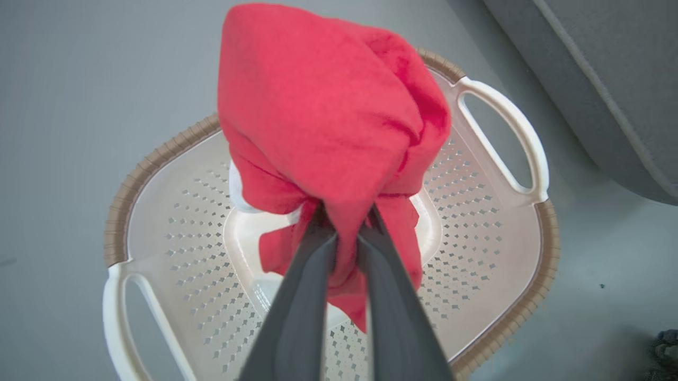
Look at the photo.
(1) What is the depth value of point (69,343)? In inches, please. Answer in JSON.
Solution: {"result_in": 11.5}
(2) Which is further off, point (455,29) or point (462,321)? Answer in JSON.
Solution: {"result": "point (455,29)"}
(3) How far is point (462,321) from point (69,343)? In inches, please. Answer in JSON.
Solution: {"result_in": 17.6}
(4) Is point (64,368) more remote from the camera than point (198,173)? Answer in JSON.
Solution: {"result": true}
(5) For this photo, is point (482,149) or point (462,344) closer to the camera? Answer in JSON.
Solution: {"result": "point (462,344)"}
